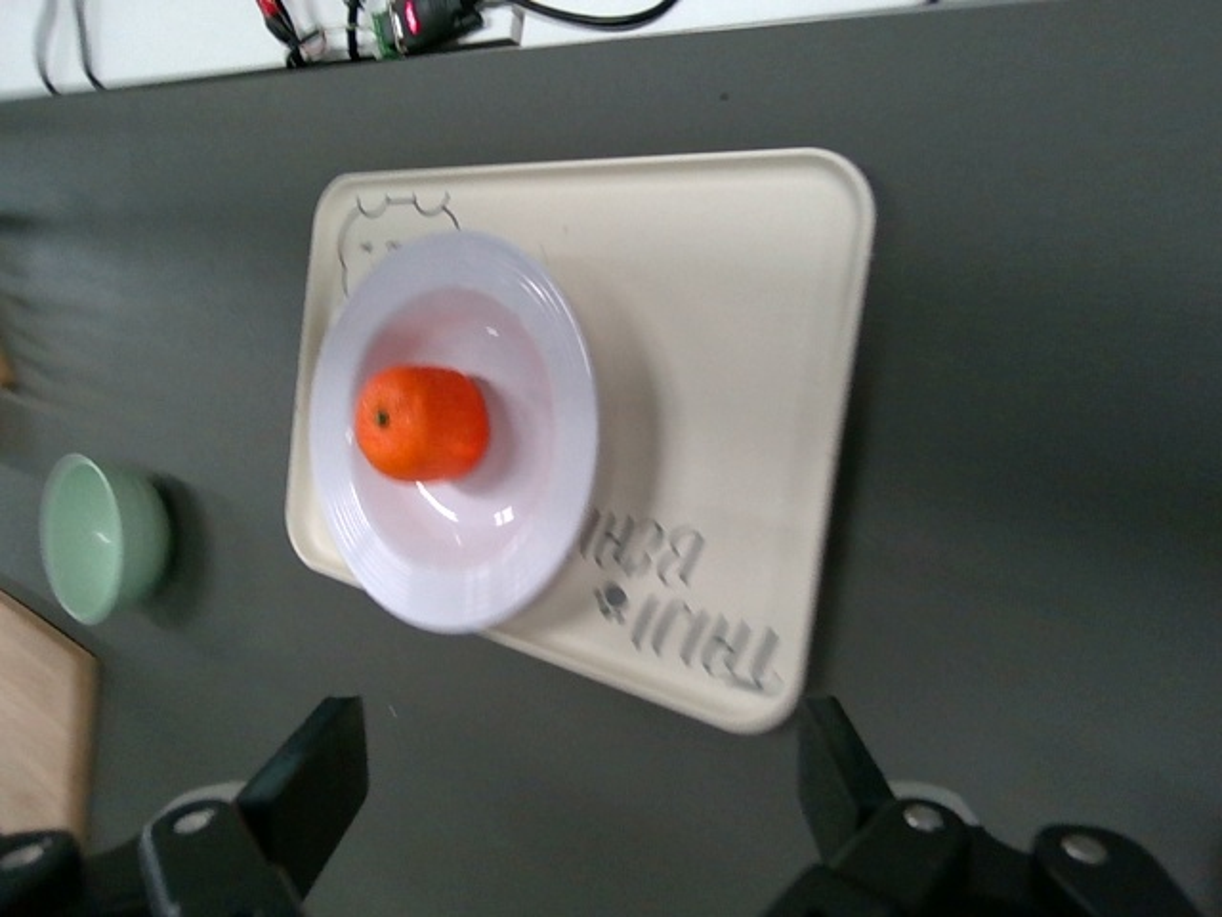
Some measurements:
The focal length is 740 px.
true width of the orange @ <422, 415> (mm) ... 71
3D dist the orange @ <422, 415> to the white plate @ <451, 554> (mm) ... 91
